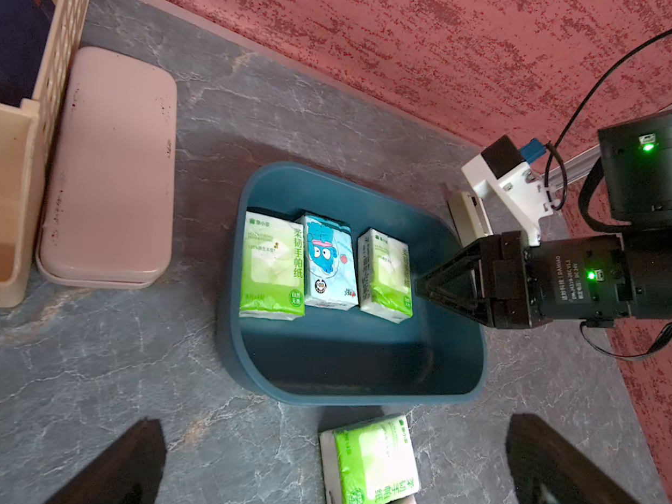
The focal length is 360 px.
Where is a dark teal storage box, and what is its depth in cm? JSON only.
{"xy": [335, 356], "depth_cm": 31.4}
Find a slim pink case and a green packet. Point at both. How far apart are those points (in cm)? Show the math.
Slim pink case: at (106, 230), depth ≈ 22.4 cm
Green packet: at (371, 475), depth ≈ 26.6 cm
Gap in the image plane ≈ 23.7 cm
Depth gap = 26.6 - 22.4 = 4.2 cm
Distance = √(gap in the image plane² + depth gap²) = √(23.7² + 4.2²) = 24.1 cm
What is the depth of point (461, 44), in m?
0.482
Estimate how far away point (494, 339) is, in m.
0.461
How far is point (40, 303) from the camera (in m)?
0.215
